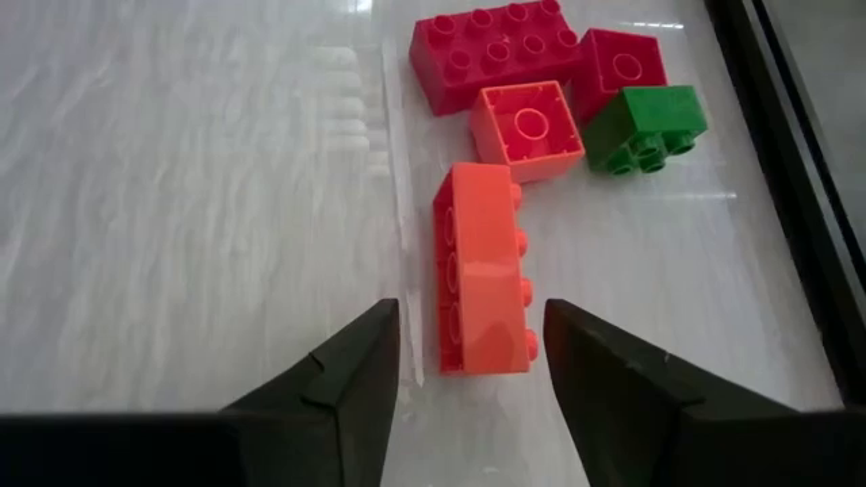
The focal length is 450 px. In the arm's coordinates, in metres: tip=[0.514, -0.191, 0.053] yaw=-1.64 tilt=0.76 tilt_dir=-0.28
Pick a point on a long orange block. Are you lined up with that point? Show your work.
Long orange block: at (482, 276)
Going straight down, the gripper lands at: (445, 342)
Offset right in the picture ≈ 0.009 m
Offset up in the picture ≈ 0.018 m
Picture right, in the arm's axes = (cos(yaw), sin(yaw)) = (cos(-1.64), sin(-1.64)) = (-0.069, -0.998)
Picture up, in the arm's axes = (-sin(yaw), cos(yaw)) = (0.998, -0.069)
Move = offset right × picture right + offset up × picture up = 0.009 × (-0.069, -0.998) + 0.018 × (0.998, -0.069) = (0.017, -0.010) m
New position = tip + move = (0.514, -0.191) + (0.017, -0.010) = (0.531, -0.201) m
Distance to move = √(0.017² + (-0.010)²) = 0.01972 m
Lined up (within 0.02 m)? 0.01972 < 0.02, so yes
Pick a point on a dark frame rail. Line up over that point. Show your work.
Dark frame rail: at (793, 149)
Going straight down, the gripper lands at: (445, 342)
Offset right in the picture ≈ 0.170 m
Offset up in the picture ≈ 0.096 m
Picture right, in the arm's axes = (cos(yaw), sin(yaw)) = (cos(-1.64), sin(-1.64)) = (-0.069, -0.998)
Picture up, in the arm's axes = (-sin(yaw), cos(yaw)) = (0.998, -0.069)
Move = offset right × picture right + offset up × picture up = 0.170 × (-0.069, -0.998) + 0.096 × (0.998, -0.069) = (0.084, -0.176) m
New position = tip + move = (0.514, -0.191) + (0.084, -0.176) = (0.598, -0.367) m
Distance to move = √(0.084² + (-0.176)²) = 0.195 m
Lined up to begin with (within 0.02 m)? 0.195 ≥ 0.02, so no
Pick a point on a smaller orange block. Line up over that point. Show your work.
Smaller orange block: at (532, 129)
Going straight down, the gripper lands at: (445, 342)
Offset right in the picture ≈ 0.034 m
Offset up in the picture ≈ 0.081 m
Picture right, in the arm's axes = (cos(yaw), sin(yaw)) = (cos(-1.64), sin(-1.64)) = (-0.069, -0.998)
Picture up, in the arm's axes = (-sin(yaw), cos(yaw)) = (0.998, -0.069)
Move = offset right × picture right + offset up × picture up = 0.034 × (-0.069, -0.998) + 0.081 × (0.998, -0.069) = (0.078, -0.040) m
New position = tip + move = (0.514, -0.191) + (0.078, -0.040) = (0.592, -0.231) m
Distance to move = √(0.078² + (-0.040)²) = 0.088 m
Lined up to begin with (within 0.02 m)? 0.088 ≥ 0.02, so no
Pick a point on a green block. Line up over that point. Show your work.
Green block: at (647, 129)
Going straight down, the gripper lands at: (445, 342)
Offset right in the picture ≈ 0.074 m
Offset up in the picture ≈ 0.078 m
Picture right, in the arm's axes = (cos(yaw), sin(yaw)) = (cos(-1.64), sin(-1.64)) = (-0.069, -0.998)
Picture up, in the arm's axes = (-sin(yaw), cos(yaw)) = (0.998, -0.069)
Move = offset right × picture right + offset up × picture up = 0.074 × (-0.069, -0.998) + 0.078 × (0.998, -0.069) = (0.073, -0.079) m
New position = tip + move = (0.514, -0.191) + (0.073, -0.079) = (0.587, -0.270) m
Distance to move = √(0.073² + (-0.079)²) = 0.108 m
Lined up to begin with (within 0.02 m)? 0.108 ≥ 0.02, so no
